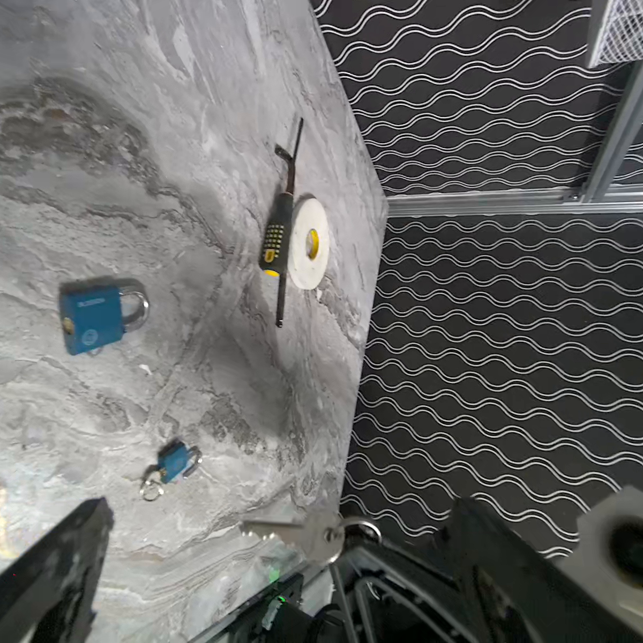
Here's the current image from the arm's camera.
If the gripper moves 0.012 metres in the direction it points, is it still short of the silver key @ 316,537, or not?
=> Yes
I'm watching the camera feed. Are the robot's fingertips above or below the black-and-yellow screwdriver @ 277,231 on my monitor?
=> Below
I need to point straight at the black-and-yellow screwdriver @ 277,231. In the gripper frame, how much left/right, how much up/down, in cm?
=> Right by 0.1 centimetres and down by 3.0 centimetres
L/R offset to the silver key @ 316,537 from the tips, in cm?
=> Right by 1.5 centimetres
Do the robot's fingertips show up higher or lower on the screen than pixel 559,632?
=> Higher
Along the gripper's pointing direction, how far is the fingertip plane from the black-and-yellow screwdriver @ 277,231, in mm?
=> 342 millimetres
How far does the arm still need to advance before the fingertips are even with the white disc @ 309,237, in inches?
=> 17.2 inches
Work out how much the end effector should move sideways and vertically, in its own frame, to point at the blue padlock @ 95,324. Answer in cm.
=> Left by 11.9 centimetres and down by 3.0 centimetres
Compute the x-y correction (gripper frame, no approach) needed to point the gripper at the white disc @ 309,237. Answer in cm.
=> Right by 4.7 centimetres and down by 6.7 centimetres
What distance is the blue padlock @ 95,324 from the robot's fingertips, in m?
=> 0.189 metres
